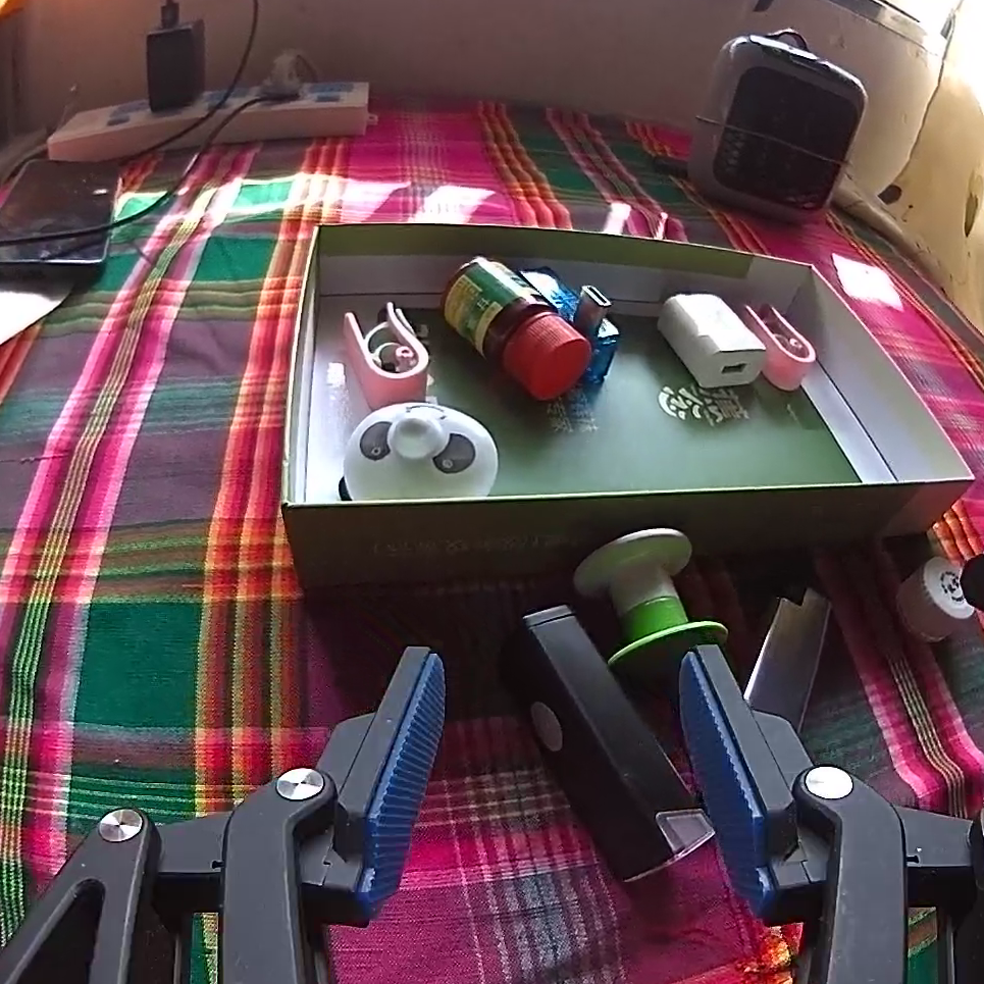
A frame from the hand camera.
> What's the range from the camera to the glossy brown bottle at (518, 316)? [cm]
Roughly 21.1 cm.
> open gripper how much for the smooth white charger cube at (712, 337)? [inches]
1.9 in, roughly.
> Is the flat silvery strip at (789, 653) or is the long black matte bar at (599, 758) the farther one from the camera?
The flat silvery strip is the more distant one.
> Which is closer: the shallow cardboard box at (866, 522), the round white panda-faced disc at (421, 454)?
the round white panda-faced disc
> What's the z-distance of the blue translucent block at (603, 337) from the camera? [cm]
It's about 22.7 cm away.
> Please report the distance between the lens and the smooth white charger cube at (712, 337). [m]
Maybe 0.244 m.
